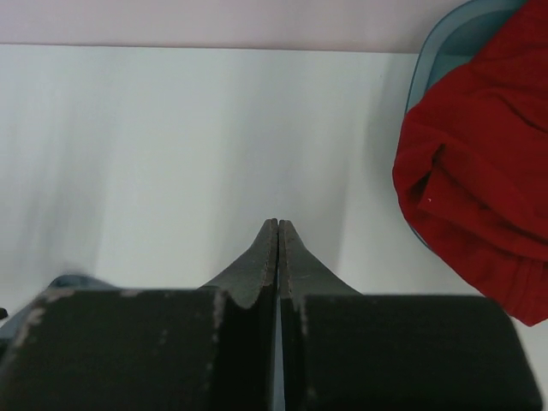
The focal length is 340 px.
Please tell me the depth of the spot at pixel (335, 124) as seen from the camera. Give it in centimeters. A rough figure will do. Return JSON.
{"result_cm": 43}
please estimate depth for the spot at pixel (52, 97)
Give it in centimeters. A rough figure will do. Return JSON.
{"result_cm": 51}
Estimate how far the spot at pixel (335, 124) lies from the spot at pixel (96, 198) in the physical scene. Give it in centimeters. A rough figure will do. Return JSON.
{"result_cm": 33}
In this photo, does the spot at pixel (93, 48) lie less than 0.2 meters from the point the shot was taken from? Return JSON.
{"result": false}
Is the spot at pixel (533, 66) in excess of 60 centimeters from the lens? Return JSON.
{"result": false}
